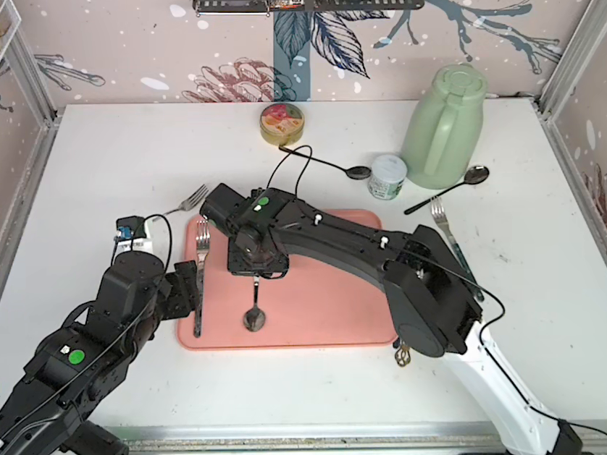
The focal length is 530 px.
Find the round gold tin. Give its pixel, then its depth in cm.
(281, 125), 115.8 cm
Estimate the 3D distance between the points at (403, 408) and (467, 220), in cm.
38.3
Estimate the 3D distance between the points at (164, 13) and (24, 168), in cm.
47.2
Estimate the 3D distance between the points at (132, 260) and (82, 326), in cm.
9.0
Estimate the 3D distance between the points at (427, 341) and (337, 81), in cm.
76.1
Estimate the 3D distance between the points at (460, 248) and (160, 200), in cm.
59.3
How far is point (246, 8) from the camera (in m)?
0.912
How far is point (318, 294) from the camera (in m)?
0.926
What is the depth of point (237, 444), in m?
0.807
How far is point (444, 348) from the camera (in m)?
0.581
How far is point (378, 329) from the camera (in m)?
0.888
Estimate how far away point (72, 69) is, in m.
1.197
